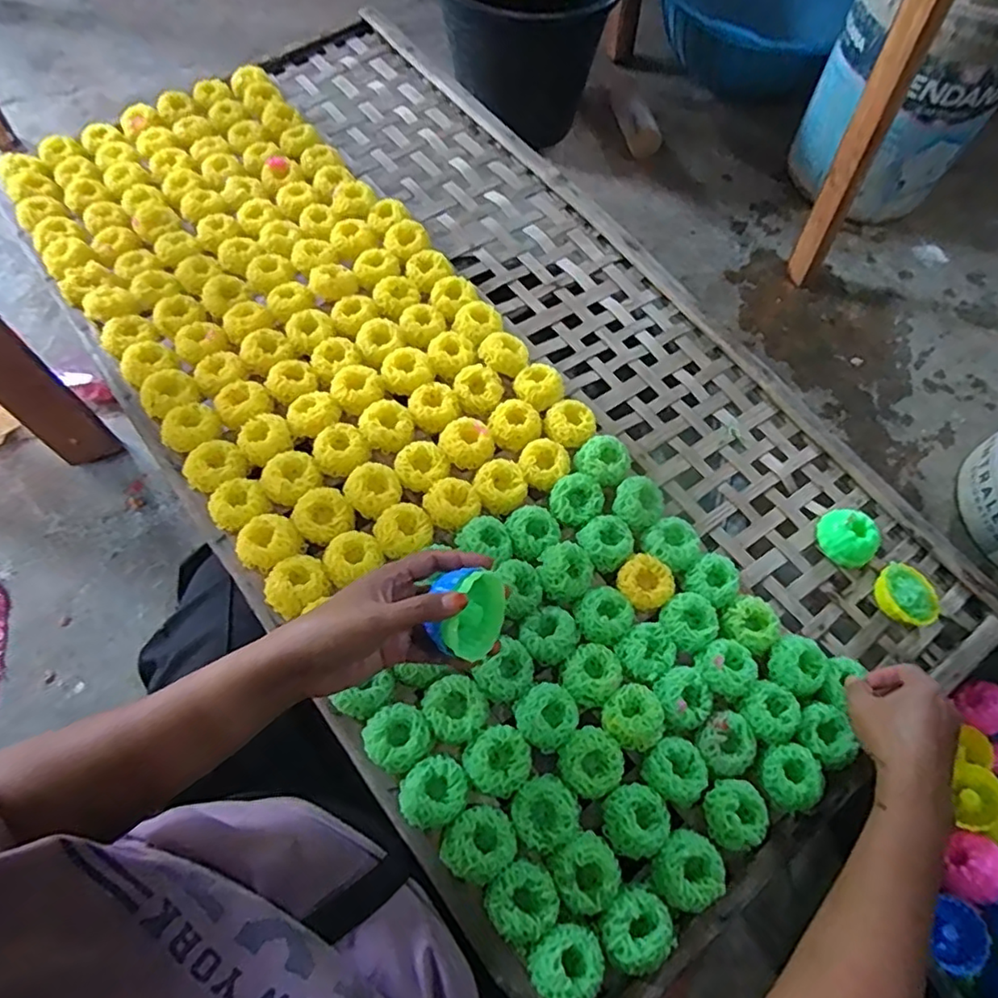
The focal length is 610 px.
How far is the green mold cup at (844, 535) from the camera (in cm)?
61.3
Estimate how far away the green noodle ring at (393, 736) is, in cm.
47.8
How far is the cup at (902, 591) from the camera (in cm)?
59.6
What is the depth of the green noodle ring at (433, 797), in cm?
46.2
